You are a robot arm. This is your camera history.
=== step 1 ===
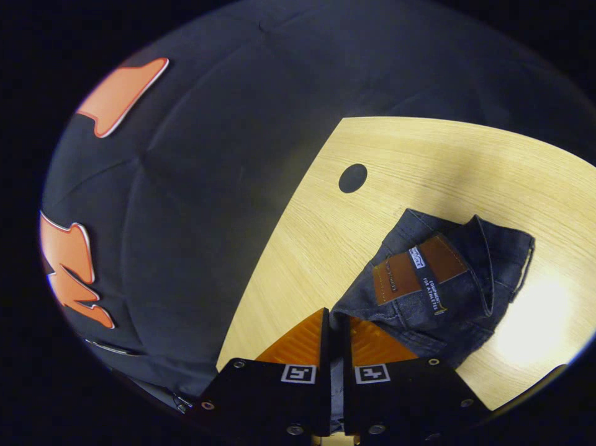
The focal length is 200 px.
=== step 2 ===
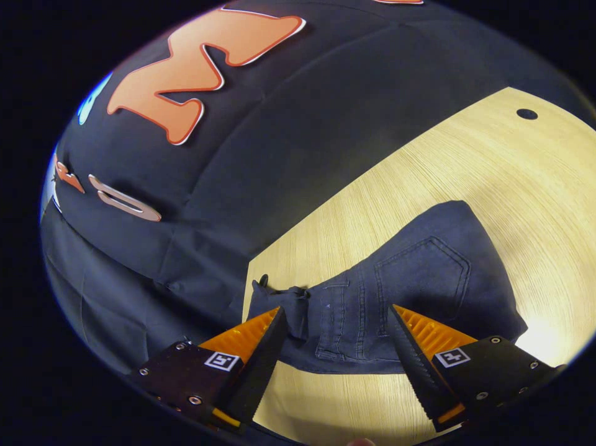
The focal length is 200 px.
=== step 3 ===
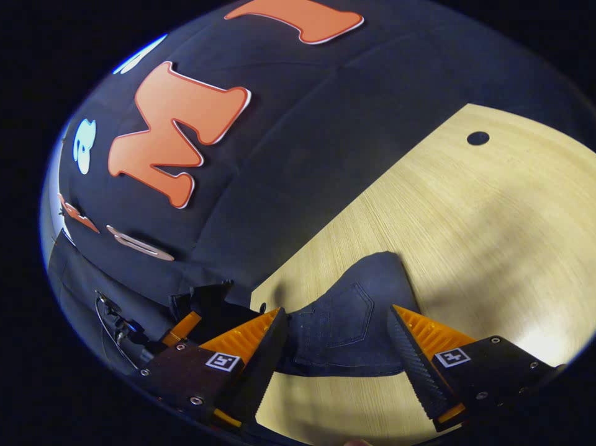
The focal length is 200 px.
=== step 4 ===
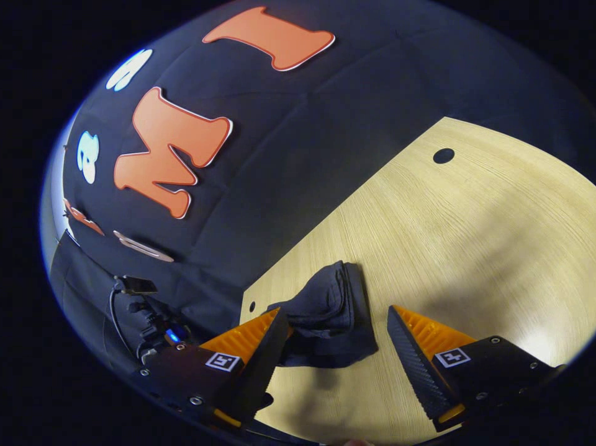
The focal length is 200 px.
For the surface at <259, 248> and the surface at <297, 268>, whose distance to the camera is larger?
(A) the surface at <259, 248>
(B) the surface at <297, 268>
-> (A) the surface at <259, 248>
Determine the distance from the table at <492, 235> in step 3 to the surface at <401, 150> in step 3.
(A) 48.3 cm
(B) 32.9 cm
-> (B) 32.9 cm
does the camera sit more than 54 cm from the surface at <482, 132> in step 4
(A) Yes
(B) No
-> (B) No
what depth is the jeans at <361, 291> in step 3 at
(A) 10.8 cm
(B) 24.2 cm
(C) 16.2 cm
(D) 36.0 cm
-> (B) 24.2 cm
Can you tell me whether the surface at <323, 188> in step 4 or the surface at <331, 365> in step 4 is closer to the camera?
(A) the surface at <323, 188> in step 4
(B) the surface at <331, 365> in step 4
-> (B) the surface at <331, 365> in step 4
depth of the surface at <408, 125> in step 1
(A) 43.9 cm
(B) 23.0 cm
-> (B) 23.0 cm
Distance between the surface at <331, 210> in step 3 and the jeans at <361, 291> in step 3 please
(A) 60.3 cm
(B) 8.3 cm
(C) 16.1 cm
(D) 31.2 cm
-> (D) 31.2 cm
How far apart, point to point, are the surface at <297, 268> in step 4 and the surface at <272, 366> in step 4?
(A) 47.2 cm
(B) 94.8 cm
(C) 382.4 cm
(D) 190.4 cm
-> (A) 47.2 cm
